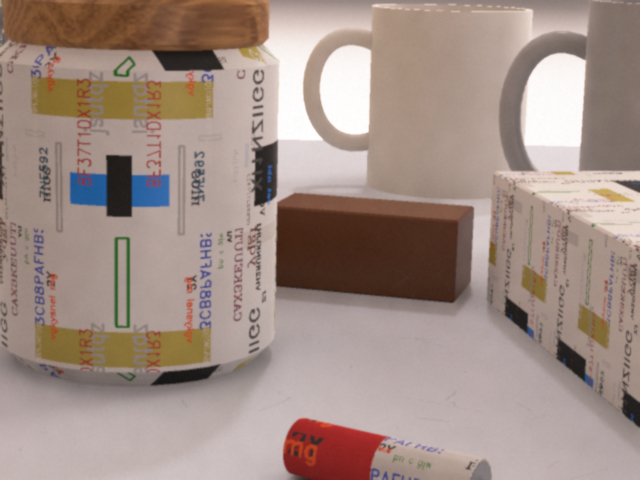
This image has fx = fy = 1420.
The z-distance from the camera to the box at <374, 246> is 53.3 cm.
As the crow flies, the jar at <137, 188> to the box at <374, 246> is 14.9 cm.
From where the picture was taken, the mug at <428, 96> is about 73.8 cm away.
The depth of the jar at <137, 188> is 40.3 cm.
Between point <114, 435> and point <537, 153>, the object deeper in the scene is point <537, 153>.
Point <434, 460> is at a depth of 32.9 cm.
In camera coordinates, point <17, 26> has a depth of 41.2 cm.
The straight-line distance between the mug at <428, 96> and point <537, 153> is 20.4 cm.
